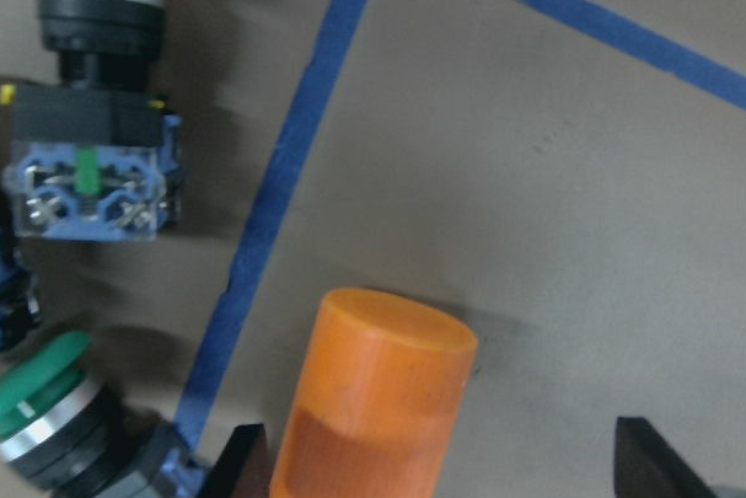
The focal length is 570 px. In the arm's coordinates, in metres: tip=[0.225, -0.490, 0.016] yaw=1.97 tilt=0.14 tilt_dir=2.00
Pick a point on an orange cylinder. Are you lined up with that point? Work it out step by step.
Orange cylinder: at (369, 407)
Going straight down, the gripper lands at: (435, 434)
Gap right in the picture ≈ -0.019 m
Gap up in the picture ≈ 0.014 m
Picture right, in the arm's axes = (cos(yaw), sin(yaw)) = (cos(1.97), sin(1.97)) = (-0.389, 0.921)
Picture up, in the arm's axes = (-sin(yaw), cos(yaw)) = (-0.921, -0.389)
Move = gap right × picture right + gap up × picture up = -0.019 × (-0.389, 0.921) + 0.014 × (-0.921, -0.389) = (-0.006, -0.023) m
Goal = tip + move = (0.225, -0.490) + (-0.006, -0.023) = (0.219, -0.513) m
Distance to move = √((-0.006)² + (-0.023)²) = 0.024 m
Lined up (within 0.02 m)? 0.024 ≥ 0.02, so no
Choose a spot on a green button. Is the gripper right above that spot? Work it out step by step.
Green button: at (46, 407)
Going straight down, the gripper lands at: (435, 434)
Gap right in the picture ≈ -0.102 m
Gap up in the picture ≈ 0.016 m
Picture right, in the arm's axes = (cos(yaw), sin(yaw)) = (cos(1.97), sin(1.97)) = (-0.389, 0.921)
Picture up, in the arm's axes = (-sin(yaw), cos(yaw)) = (-0.921, -0.389)
Move = gap right × picture right + gap up × picture up = -0.102 × (-0.389, 0.921) + 0.016 × (-0.921, -0.389) = (0.025, -0.100) m
Goal = tip + move = (0.225, -0.490) + (0.025, -0.100) = (0.250, -0.590) m
Distance to move = √(0.025² + (-0.100)²) = 0.103 m
Lined up (within 0.02 m)? 0.103 ≥ 0.02, so no
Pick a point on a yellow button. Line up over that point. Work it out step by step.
Yellow button: at (95, 81)
Going straight down, the gripper lands at: (435, 434)
Gap right in the picture ≈ -0.086 m
Gap up in the picture ≈ 0.098 m
Picture right, in the arm's axes = (cos(yaw), sin(yaw)) = (cos(1.97), sin(1.97)) = (-0.389, 0.921)
Picture up, in the arm's axes = (-sin(yaw), cos(yaw)) = (-0.921, -0.389)
Move = gap right × picture right + gap up × picture up = -0.086 × (-0.389, 0.921) + 0.098 × (-0.921, -0.389) = (-0.057, -0.117) m
Goal = tip + move = (0.225, -0.490) + (-0.057, -0.117) = (0.168, -0.607) m
Distance to move = √((-0.057)² + (-0.117)²) = 0.130 m
Lined up before moving (within 0.02 m)? 0.130 ≥ 0.02, so no
